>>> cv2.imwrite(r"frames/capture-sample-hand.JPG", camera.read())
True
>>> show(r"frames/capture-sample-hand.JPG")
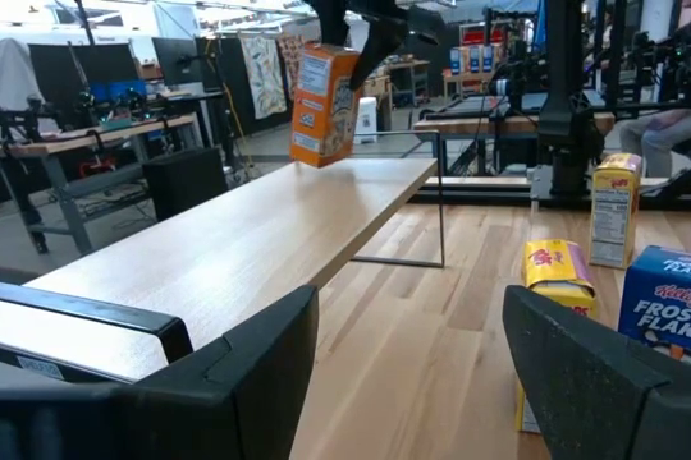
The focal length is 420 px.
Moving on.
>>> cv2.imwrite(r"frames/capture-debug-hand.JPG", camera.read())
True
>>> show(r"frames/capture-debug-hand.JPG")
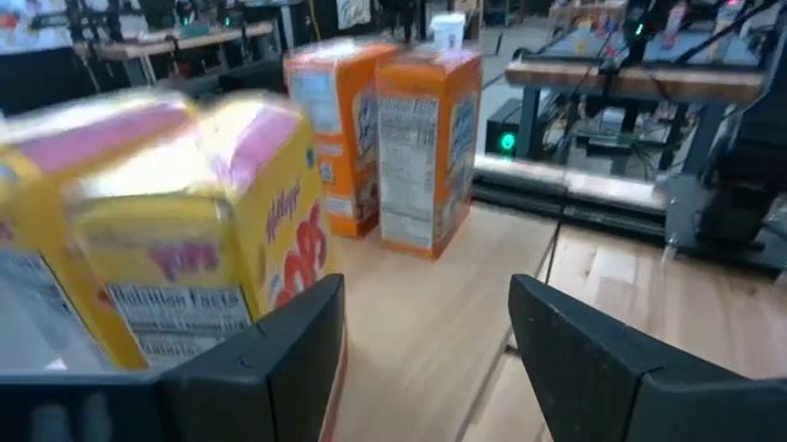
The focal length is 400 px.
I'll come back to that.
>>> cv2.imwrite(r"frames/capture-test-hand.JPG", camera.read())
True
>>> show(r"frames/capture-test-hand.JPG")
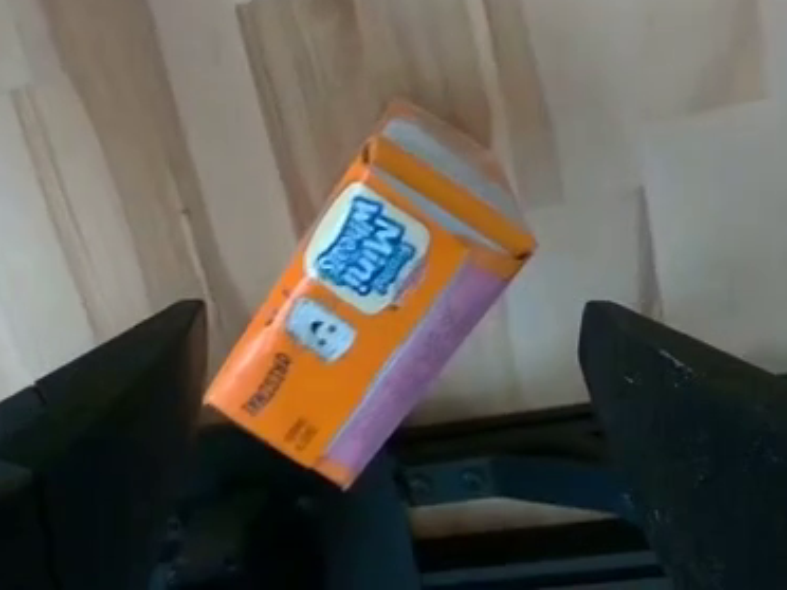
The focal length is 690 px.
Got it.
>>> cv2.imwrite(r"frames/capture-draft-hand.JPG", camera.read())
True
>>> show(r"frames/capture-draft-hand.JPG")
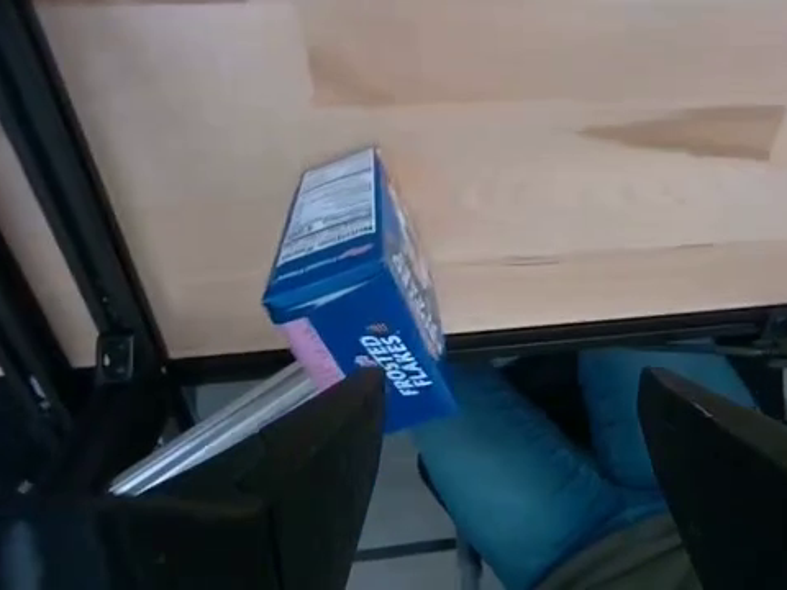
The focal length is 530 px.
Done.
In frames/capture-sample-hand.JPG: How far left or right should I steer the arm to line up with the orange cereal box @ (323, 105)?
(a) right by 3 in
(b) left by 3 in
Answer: (b) left by 3 in
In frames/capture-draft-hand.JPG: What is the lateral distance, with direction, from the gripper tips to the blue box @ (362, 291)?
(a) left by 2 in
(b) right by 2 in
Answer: (a) left by 2 in
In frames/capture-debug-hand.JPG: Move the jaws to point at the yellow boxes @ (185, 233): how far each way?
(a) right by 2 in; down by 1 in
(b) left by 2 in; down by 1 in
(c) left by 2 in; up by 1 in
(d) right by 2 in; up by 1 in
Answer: (c) left by 2 in; up by 1 in
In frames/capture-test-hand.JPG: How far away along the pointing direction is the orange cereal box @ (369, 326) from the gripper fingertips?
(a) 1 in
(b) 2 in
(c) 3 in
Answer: (a) 1 in
